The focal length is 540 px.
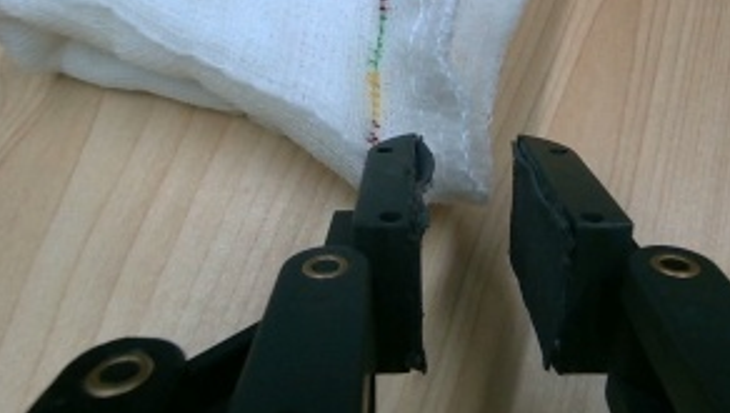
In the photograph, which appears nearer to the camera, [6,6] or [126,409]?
[126,409]

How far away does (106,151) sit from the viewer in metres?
0.15

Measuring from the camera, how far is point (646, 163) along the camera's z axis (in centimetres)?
12.0

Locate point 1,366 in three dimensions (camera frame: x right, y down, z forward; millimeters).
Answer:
(-77, 34, 126)

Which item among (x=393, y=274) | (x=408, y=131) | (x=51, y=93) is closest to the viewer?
(x=393, y=274)

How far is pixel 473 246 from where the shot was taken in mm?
119

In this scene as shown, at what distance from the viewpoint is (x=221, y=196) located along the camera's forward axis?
13.5 cm

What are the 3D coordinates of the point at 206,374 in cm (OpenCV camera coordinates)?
(-1.9, 2.0, 6.9)

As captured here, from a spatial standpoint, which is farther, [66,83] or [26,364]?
[66,83]

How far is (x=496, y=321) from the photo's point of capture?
4.40 inches

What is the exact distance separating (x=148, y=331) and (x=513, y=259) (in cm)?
8.0

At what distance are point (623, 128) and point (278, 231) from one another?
8.6 cm

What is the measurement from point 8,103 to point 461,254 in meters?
0.13

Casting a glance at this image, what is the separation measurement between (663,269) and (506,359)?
0.156 ft

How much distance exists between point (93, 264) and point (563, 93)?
0.12 metres

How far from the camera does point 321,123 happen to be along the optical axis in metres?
0.11

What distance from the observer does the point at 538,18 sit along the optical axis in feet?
0.47

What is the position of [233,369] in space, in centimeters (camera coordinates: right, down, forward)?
(-1.6, 2.0, 7.1)

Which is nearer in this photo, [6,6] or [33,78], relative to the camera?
[6,6]

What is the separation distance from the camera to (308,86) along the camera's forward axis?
0.11m

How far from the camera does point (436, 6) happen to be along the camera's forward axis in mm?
108

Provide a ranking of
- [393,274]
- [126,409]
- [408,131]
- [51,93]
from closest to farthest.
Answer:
1. [126,409]
2. [393,274]
3. [408,131]
4. [51,93]

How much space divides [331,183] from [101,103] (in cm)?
6.9
